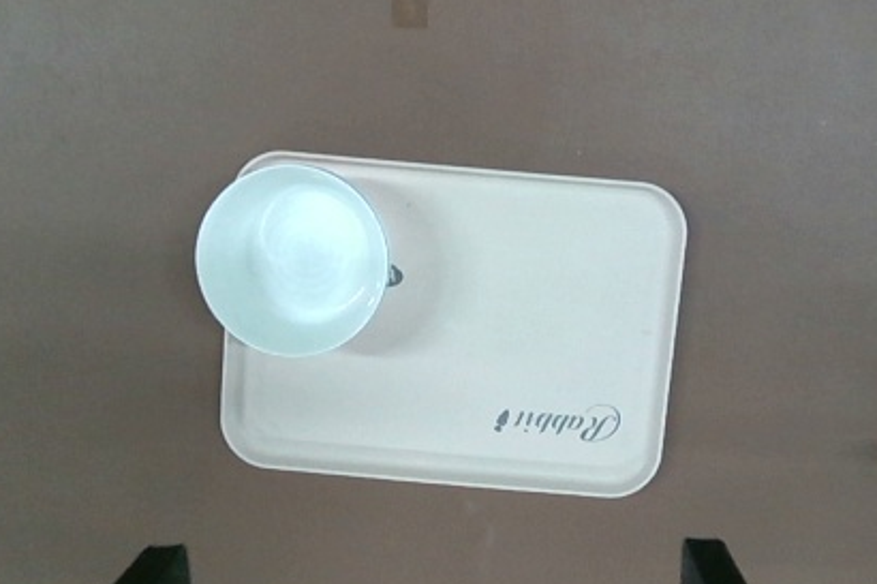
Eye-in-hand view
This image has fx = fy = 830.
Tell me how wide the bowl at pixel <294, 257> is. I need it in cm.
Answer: Maybe 11.7 centimetres.
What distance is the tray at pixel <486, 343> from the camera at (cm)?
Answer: Approximately 57.1 centimetres.
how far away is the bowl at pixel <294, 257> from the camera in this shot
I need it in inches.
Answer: I'd estimate 21.6 inches.
